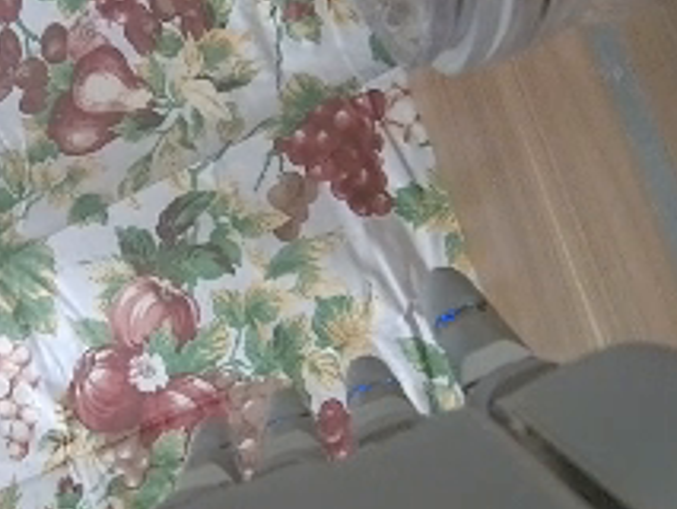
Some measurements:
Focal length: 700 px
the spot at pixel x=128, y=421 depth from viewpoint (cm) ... 51.8
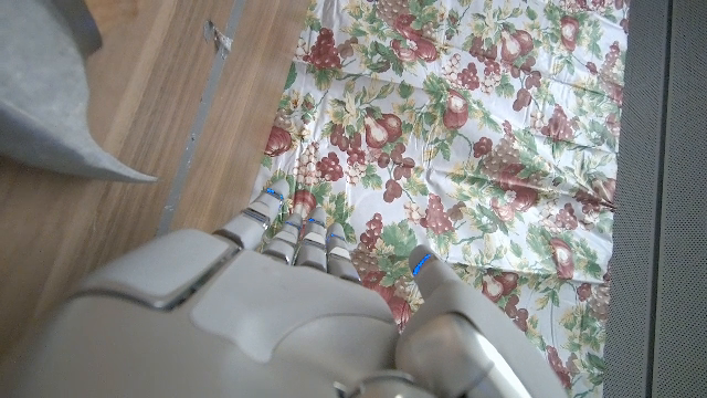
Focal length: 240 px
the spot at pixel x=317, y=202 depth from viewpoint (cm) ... 49.3
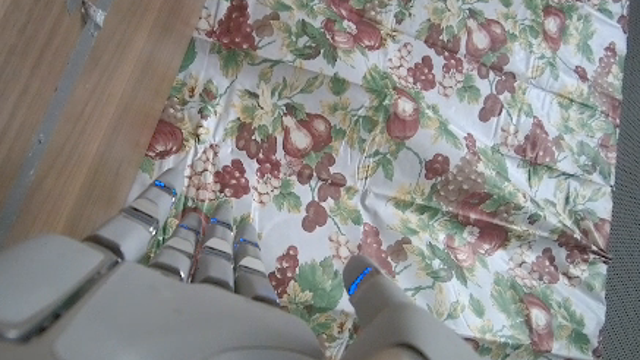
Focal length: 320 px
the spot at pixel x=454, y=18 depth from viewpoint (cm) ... 69.7
